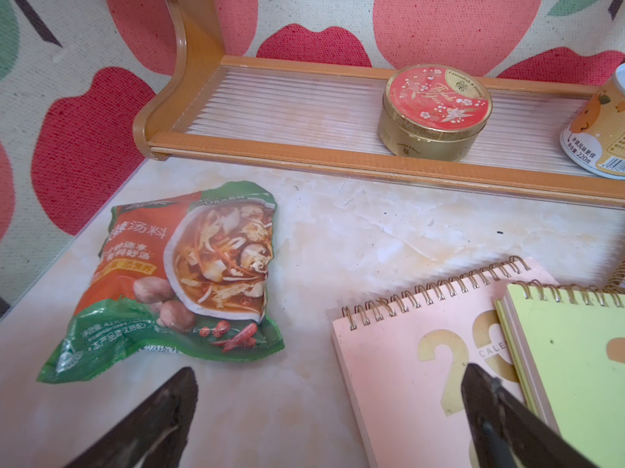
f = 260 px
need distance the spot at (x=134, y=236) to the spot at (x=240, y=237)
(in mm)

62

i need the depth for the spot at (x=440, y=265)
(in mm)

185

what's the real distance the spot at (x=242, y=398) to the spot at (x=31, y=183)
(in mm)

278

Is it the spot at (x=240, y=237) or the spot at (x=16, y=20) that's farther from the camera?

spot at (x=16, y=20)

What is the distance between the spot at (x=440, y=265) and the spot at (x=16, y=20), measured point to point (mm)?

393

